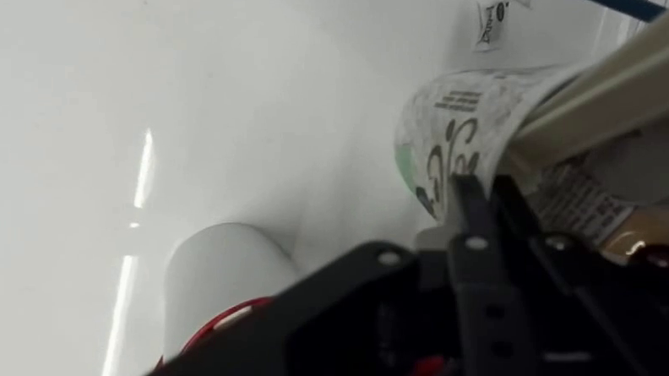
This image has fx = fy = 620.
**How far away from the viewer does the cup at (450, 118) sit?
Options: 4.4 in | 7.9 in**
7.9 in

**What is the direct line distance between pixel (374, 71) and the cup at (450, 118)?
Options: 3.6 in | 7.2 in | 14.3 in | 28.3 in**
7.2 in

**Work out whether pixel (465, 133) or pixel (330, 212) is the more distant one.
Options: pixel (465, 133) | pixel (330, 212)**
pixel (330, 212)

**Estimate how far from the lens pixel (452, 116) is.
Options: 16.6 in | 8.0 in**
8.0 in

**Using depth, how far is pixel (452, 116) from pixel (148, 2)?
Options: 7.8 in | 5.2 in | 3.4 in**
7.8 in

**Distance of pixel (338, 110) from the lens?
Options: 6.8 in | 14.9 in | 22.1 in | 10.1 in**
14.9 in

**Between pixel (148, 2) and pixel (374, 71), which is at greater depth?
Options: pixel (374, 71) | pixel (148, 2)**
pixel (374, 71)

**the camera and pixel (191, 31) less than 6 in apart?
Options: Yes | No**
No

